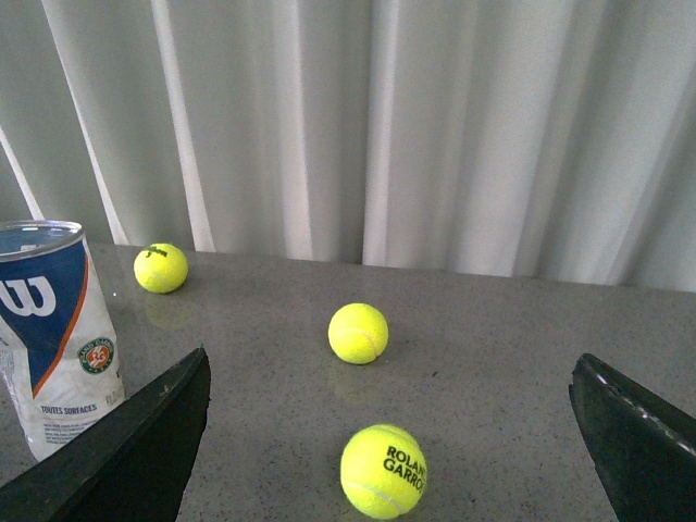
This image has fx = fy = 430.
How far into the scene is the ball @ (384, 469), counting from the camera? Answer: approximately 0.304 m
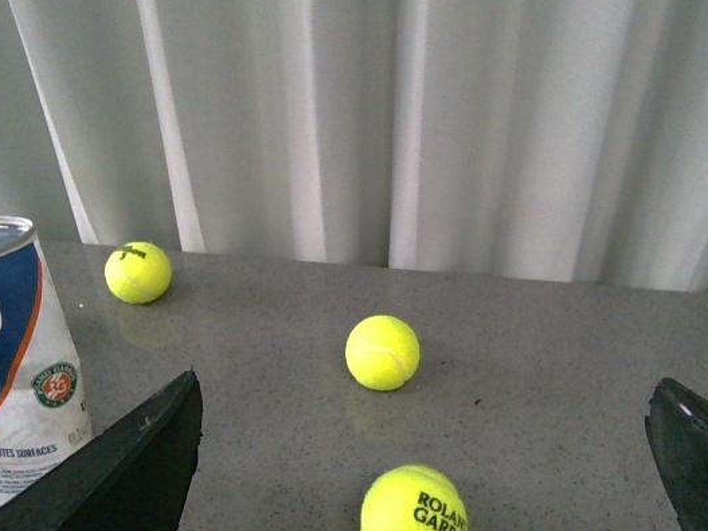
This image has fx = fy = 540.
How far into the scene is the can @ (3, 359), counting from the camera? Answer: approximately 0.285 m
